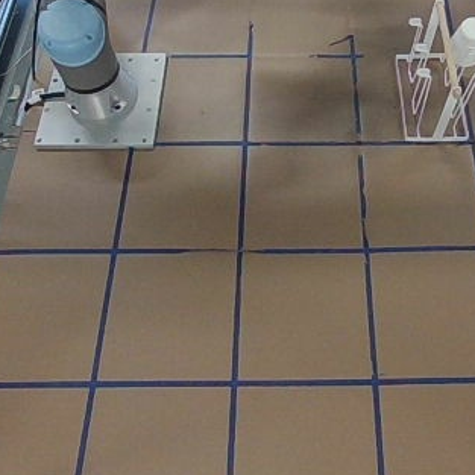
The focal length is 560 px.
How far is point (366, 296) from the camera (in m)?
1.02
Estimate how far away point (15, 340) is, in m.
0.98
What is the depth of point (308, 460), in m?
0.89
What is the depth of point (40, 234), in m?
1.08
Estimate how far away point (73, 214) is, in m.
1.10
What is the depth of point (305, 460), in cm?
88.7
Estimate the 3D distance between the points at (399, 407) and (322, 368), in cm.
14.1
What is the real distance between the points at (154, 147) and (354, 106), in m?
0.44
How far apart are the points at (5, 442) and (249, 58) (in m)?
0.88
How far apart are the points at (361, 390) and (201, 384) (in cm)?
27.0
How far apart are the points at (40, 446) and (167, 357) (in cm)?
23.4
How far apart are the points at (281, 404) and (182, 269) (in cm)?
30.0
